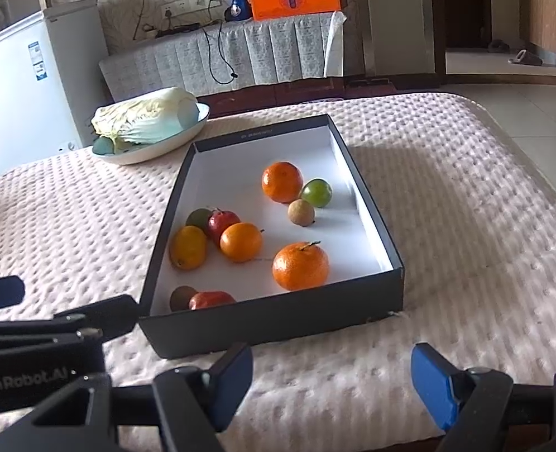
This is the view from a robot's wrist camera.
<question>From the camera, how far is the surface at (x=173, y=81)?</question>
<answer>~6.4 ft</answer>
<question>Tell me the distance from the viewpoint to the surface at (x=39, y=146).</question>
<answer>~6.4 ft</answer>
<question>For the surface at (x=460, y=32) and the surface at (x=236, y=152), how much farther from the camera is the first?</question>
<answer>~8.1 ft</answer>
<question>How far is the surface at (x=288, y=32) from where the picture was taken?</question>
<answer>~5.7 ft</answer>
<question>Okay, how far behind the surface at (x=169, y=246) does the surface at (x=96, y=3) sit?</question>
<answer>~5.6 ft</answer>
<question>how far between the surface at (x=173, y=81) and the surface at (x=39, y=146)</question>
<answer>~2.7 ft</answer>
